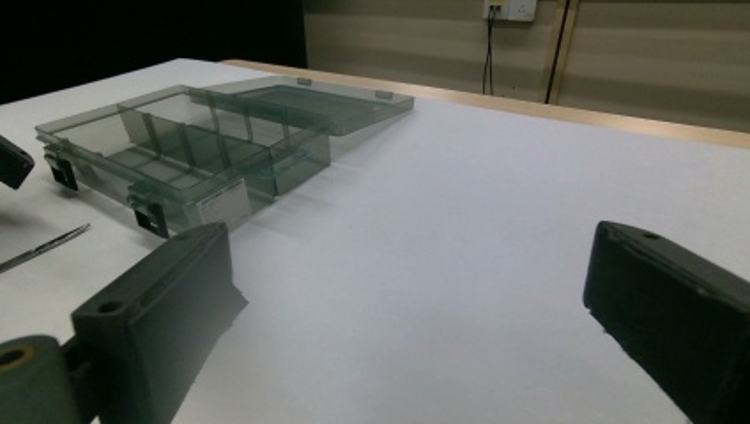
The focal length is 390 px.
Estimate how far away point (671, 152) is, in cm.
30.7
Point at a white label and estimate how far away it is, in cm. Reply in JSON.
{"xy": [225, 207], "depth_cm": 23.5}
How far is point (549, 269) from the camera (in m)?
0.207
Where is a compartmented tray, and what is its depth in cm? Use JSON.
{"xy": [193, 154], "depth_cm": 30.7}
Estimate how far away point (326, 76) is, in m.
0.609
